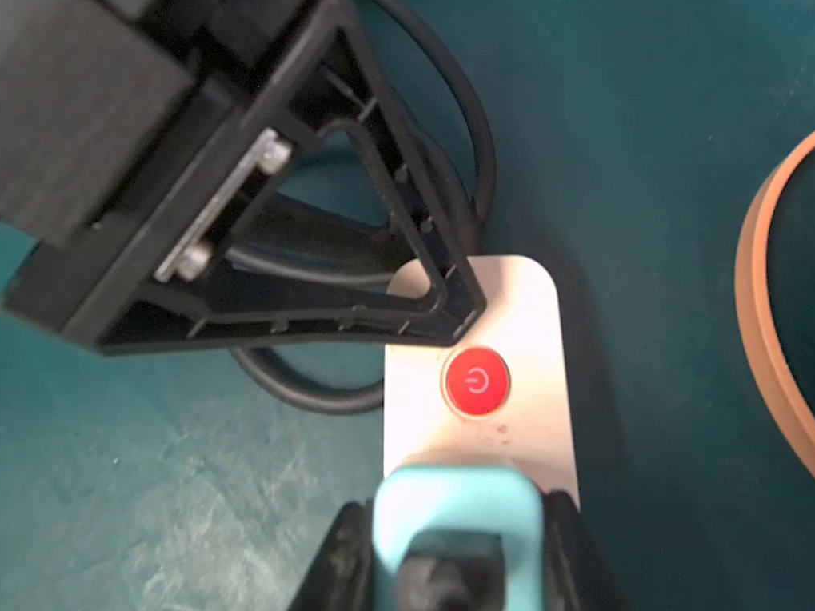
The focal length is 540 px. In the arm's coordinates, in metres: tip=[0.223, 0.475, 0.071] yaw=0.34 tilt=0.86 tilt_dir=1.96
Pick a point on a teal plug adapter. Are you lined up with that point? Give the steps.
Teal plug adapter: pixel (457, 490)
Going straight down, the gripper lands at: (463, 546)
Gap right in the image: about -0.001 m
Gap up in the image: about 0.009 m
Image right, in the arm's axes = (cos(yaw), sin(yaw)) = (cos(0.34), sin(0.34)) = (0.943, 0.333)
Image up, in the arm's axes = (-sin(yaw), cos(yaw)) = (-0.333, 0.943)
Move = gap right * image right + gap up * image up = -0.001 * (0.943, 0.333) + 0.009 * (-0.333, 0.943) = (-0.004, 0.008) m
New position = tip + move = (0.223, 0.475) + (-0.004, 0.008) = (0.219, 0.483) m
Distance to move = sqrt((-0.004)^2 + 0.008^2) = 0.009 m
Lined up (within 0.02 m)? 0.009 < 0.02, so yes
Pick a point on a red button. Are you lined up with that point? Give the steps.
Red button: pixel (476, 380)
Going straight down, the gripper lands at: (463, 546)
Gap right in the image: about 0.003 m
Gap up in the image: about 0.033 m
Image right, in the arm's axes = (cos(yaw), sin(yaw)) = (cos(0.34), sin(0.34)) = (0.943, 0.333)
Image up, in the arm's axes = (-sin(yaw), cos(yaw)) = (-0.333, 0.943)
Move = gap right * image right + gap up * image up = 0.003 * (0.943, 0.333) + 0.033 * (-0.333, 0.943) = (-0.008, 0.032) m
New position = tip + move = (0.223, 0.475) + (-0.008, 0.032) = (0.215, 0.507) m
Distance to move = sqrt((-0.008)^2 + 0.032^2) = 0.033 m
Lined up (within 0.02 m)? 0.033 >= 0.02, so no
